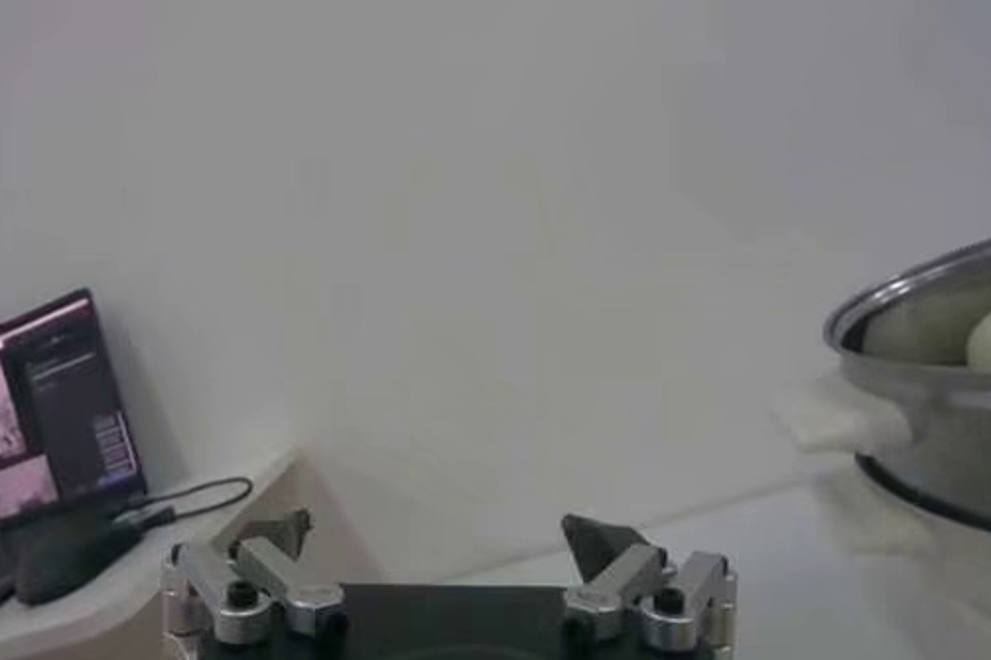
Operator: Would you mind estimating how wide the handle at (836, 418) is?
Robot: 6.1 centimeters.
Operator: camera to the laptop at (4, 410) distance pls
Robot: 82.5 centimeters.
Operator: Using depth, how far is the handle at (836, 418) from the laptop at (4, 410)?
Robot: 88.7 centimeters.
